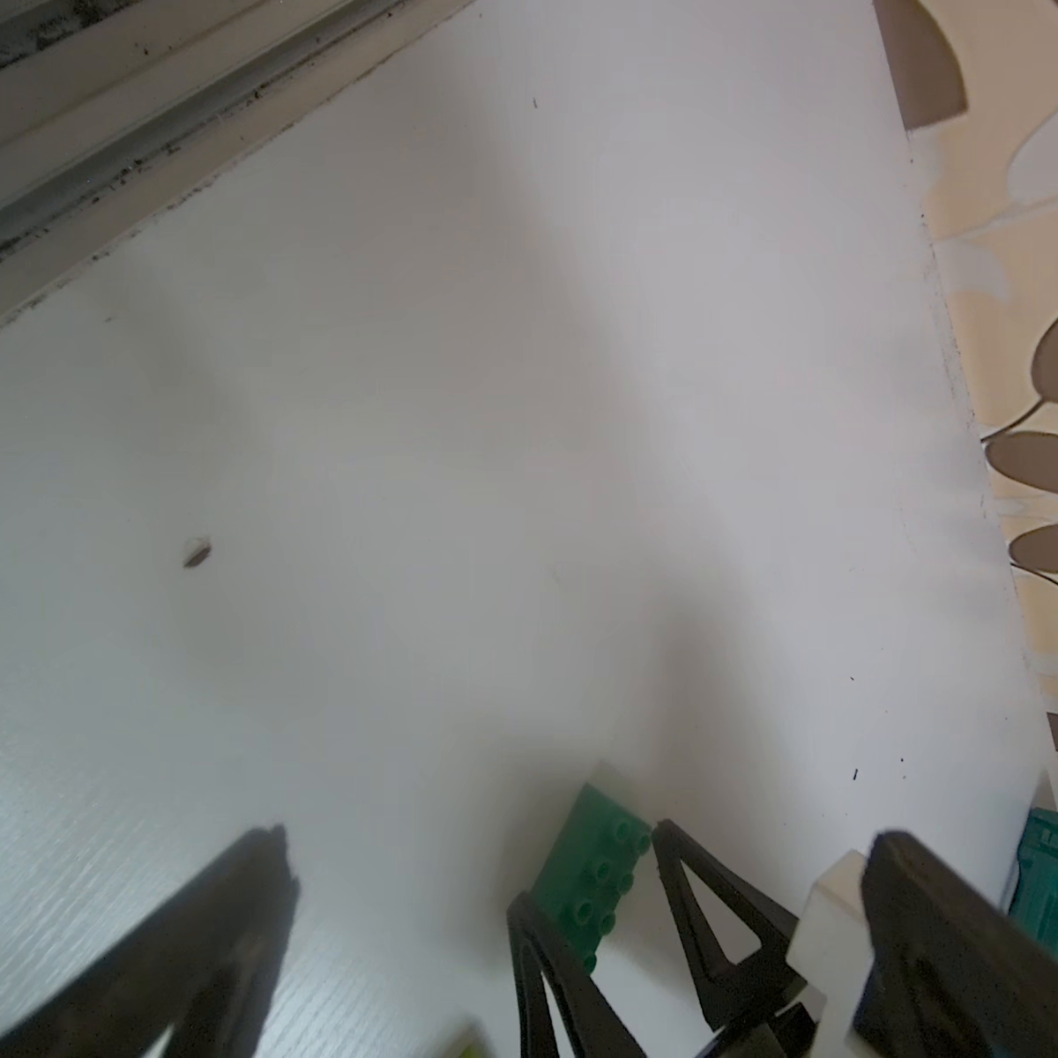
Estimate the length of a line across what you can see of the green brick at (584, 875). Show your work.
Physical span ≈ 3.6 cm
Edges: (547, 857), (623, 894)
Span in the image = √((623 − 547)² + (894 − 857)²) = 85 px
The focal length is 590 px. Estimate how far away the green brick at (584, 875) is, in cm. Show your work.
Distance from the camera = focal length × physical span / span in the image = 590 × 3.6 / 85 = 25.0 cm
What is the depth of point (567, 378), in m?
0.241
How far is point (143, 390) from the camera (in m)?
0.156
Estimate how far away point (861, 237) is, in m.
0.374
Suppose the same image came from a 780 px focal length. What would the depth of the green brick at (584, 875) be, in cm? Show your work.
Distance from the camera = focal length × physical span / span in the image = 780 × 3.6 / 85 = 33.0 cm
